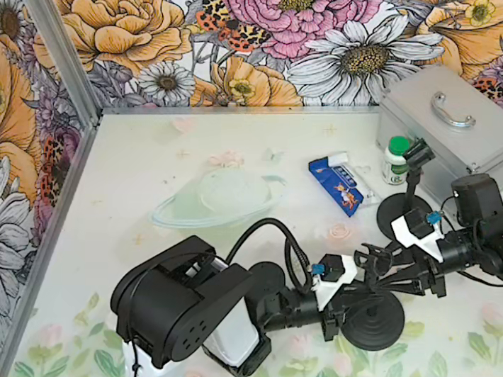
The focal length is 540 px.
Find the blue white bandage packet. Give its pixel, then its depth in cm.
(334, 171), 107.9 cm
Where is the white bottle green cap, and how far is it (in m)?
(394, 171), 1.072 m
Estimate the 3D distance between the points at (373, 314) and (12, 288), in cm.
65.0
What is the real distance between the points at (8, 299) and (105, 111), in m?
0.477
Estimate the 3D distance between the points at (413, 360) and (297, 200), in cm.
37.3
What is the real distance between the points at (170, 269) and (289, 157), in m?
0.591
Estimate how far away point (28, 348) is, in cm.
89.0
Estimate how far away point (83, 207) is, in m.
1.091
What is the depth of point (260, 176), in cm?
111.7
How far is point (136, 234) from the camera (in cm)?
102.7
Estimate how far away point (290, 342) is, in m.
0.897
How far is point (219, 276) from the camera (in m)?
0.582
